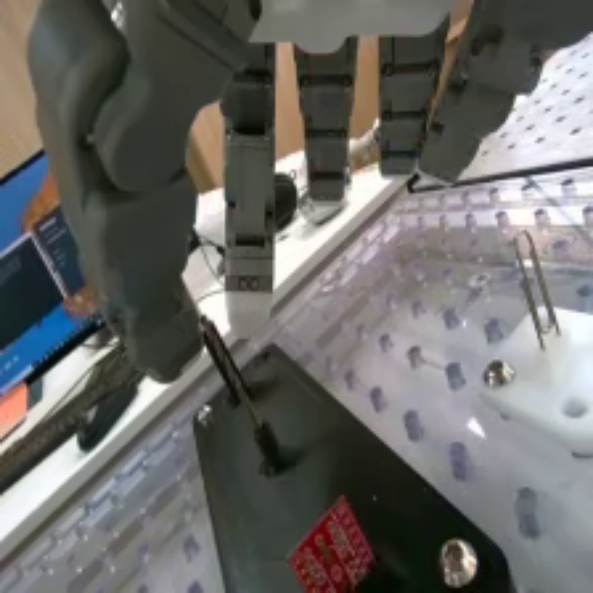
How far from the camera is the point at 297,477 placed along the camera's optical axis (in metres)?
0.148

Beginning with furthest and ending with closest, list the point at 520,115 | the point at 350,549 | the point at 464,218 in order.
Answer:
the point at 520,115 > the point at 464,218 > the point at 350,549

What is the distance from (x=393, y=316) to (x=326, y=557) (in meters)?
0.135

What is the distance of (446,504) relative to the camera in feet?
0.344

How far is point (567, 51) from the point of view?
404 mm

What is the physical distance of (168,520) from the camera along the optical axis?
0.641 feet

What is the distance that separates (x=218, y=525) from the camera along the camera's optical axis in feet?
0.509

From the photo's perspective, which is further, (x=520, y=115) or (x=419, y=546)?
(x=520, y=115)

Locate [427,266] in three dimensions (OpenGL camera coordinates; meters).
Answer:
(0.083, 0.014, -0.235)

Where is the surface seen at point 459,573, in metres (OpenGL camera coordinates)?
(0.039, -0.051, -0.088)

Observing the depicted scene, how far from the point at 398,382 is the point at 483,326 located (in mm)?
43

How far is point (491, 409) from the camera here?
12.9 cm

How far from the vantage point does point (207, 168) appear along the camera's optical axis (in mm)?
2399

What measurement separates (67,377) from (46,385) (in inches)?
7.63

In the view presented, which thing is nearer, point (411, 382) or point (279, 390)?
point (411, 382)

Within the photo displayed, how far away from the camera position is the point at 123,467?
276mm

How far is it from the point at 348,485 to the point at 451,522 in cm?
4.0

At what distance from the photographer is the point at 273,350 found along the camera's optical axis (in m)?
0.252

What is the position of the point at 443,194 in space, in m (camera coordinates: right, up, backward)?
(0.121, 0.064, -0.306)

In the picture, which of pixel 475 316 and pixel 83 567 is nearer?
pixel 475 316

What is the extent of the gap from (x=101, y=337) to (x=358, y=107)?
8.002 feet

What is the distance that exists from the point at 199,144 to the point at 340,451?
243.7cm

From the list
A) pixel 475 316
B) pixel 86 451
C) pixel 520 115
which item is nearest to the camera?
pixel 475 316
